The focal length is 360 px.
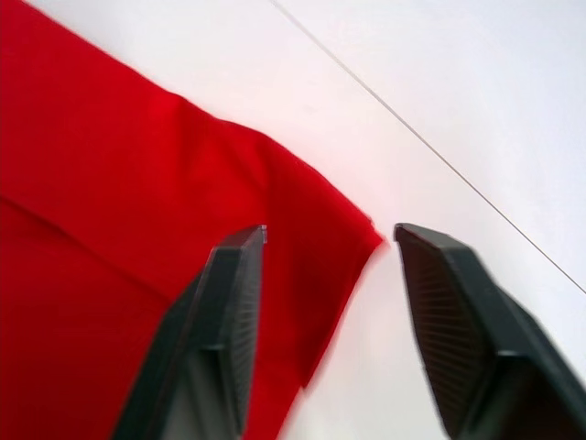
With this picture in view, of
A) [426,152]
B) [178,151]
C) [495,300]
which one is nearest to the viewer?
[495,300]

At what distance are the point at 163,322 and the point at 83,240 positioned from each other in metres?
0.08

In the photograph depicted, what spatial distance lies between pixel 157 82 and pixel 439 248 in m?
0.15

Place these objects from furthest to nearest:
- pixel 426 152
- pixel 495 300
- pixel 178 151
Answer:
pixel 426 152 → pixel 178 151 → pixel 495 300

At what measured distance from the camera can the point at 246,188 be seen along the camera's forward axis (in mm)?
148

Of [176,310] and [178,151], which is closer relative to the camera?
[176,310]

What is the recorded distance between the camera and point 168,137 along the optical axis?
148 millimetres

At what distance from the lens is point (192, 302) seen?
0.07 m

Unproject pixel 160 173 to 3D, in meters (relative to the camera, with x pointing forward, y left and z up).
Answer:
(0.141, 0.052, 0.017)

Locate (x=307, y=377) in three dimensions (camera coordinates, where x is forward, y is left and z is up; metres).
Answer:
(0.107, -0.004, -0.048)

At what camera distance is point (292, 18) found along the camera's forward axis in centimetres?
21.3

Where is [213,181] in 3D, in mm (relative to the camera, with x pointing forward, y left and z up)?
(145, 32, 14)

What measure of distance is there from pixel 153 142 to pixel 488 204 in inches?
7.05

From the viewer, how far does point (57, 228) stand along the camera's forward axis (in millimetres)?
123

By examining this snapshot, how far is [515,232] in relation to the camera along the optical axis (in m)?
0.20

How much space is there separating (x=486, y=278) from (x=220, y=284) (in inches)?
1.97

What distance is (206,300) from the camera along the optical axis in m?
0.07

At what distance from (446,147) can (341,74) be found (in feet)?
0.24

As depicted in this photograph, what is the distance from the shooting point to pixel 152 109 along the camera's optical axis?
152 mm

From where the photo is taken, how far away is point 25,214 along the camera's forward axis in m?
0.12

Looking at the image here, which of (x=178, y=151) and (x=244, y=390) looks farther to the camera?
(x=178, y=151)

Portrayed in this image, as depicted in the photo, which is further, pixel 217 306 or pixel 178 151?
pixel 178 151

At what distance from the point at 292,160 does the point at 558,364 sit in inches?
4.45
